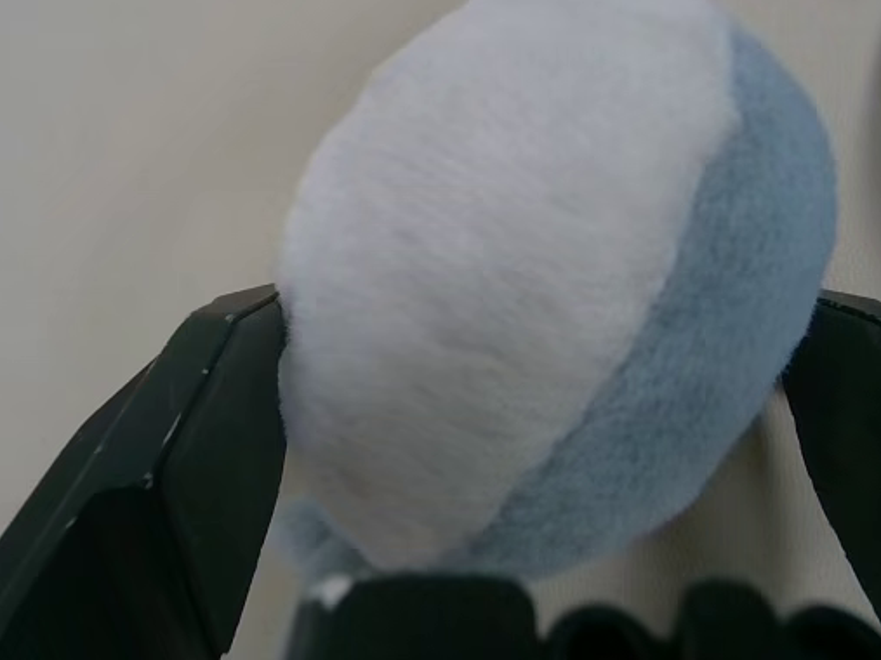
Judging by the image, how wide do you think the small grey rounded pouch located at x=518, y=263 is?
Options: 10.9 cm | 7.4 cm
7.4 cm
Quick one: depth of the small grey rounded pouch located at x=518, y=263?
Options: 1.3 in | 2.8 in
2.8 in
